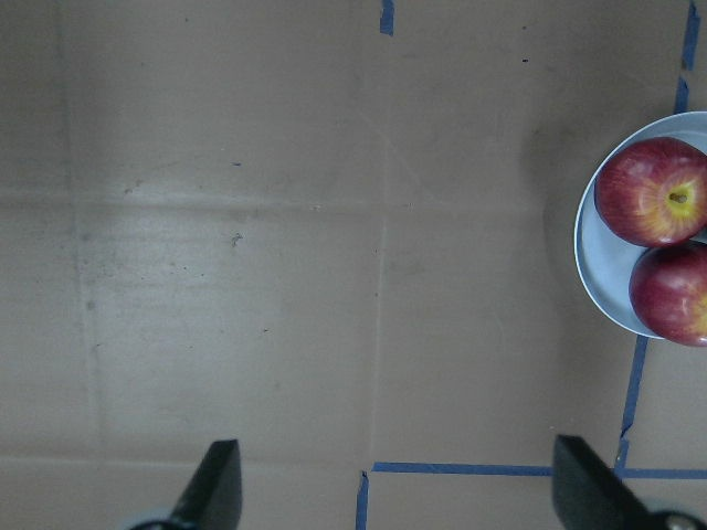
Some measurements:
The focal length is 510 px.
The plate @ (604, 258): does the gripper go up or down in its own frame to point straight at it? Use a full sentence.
To aim directly at the plate @ (604, 258), the end effector must shift, in its own frame, up.
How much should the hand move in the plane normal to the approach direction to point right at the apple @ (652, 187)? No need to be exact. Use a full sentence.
To line the gripper up with the apple @ (652, 187) in its own frame, it should move 0.19 m to the right and 0.09 m up.
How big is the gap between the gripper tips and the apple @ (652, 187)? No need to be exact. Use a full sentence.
The straight-line distance between the gripper tips and the apple @ (652, 187) is 0.29 m.
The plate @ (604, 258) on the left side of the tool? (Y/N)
N
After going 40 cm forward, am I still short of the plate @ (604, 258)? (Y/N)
N
